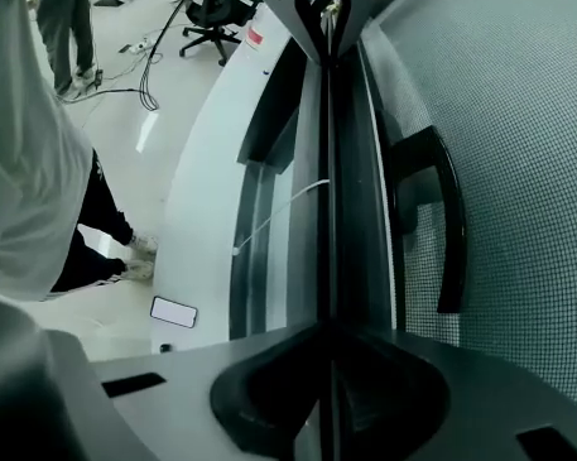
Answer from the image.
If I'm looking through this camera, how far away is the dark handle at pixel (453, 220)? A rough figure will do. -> It's about 0.10 m away.
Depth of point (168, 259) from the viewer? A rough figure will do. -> Looks like 0.69 m.
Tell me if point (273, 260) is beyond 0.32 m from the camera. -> yes
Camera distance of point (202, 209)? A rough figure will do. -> It's 0.77 m away.
